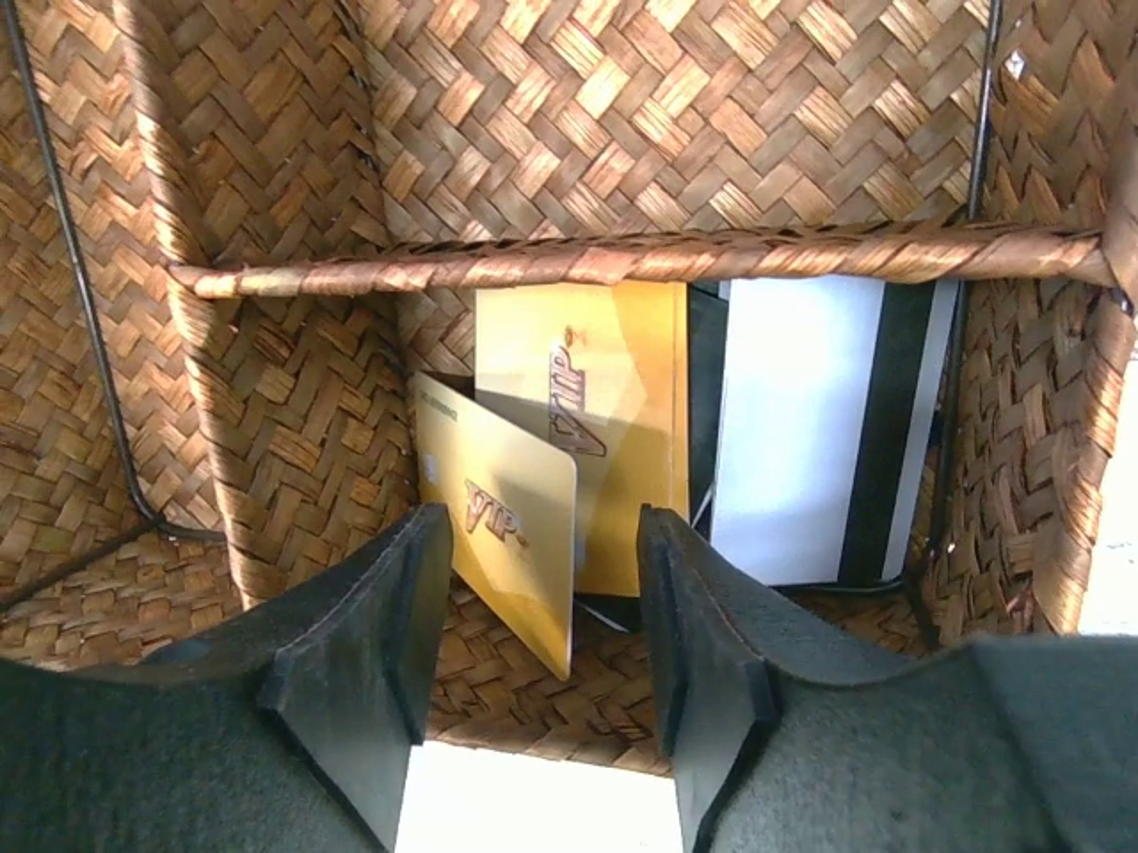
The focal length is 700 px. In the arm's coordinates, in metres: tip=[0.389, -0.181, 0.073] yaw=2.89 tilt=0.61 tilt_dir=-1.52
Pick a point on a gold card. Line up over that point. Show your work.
Gold card: at (507, 487)
Spot straight below the gripper: (552, 509)
Error right in the picture: about -0.014 m
Error up in the picture: about -0.001 m
Picture right, in the arm's axes = (cos(yaw), sin(yaw)) = (cos(2.89), sin(2.89)) = (-0.969, 0.249)
Picture up, in the arm's axes = (-sin(yaw), cos(yaw)) = (-0.249, -0.969)
Move = error right * picture right + error up * picture up = -0.014 * (-0.969, 0.249) + (-0.001) * (-0.249, -0.969) = (0.014, -0.003) m
New position = tip + move = (0.389, -0.181) + (0.014, -0.003) = (0.403, -0.184) m
Length of the move = sqrt(0.014^2 + (-0.003)^2) = 0.014 m
Lined up before moving (within 0.02 m)? 0.014 < 0.02, so yes
